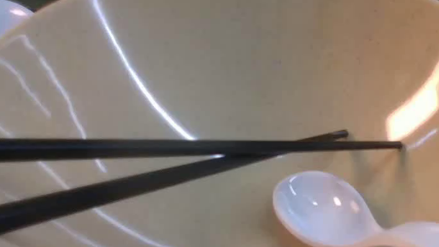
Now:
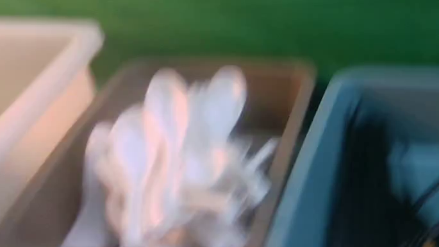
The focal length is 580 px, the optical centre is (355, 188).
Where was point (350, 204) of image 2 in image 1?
out of view
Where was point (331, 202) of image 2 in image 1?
out of view
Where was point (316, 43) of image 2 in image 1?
out of view
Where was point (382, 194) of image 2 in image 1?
out of view
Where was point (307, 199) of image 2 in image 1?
out of view
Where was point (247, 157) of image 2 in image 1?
out of view
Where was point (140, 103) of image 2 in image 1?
out of view
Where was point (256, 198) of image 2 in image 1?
out of view
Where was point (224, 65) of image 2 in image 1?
out of view
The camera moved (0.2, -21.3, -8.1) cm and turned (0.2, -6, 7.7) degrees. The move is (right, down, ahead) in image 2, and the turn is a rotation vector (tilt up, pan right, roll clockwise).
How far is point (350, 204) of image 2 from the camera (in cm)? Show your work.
In image 1: out of view, so can't triangulate
Depth: about 54.3 cm
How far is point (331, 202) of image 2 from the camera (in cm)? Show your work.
In image 1: out of view, so can't triangulate
Depth: about 54.7 cm
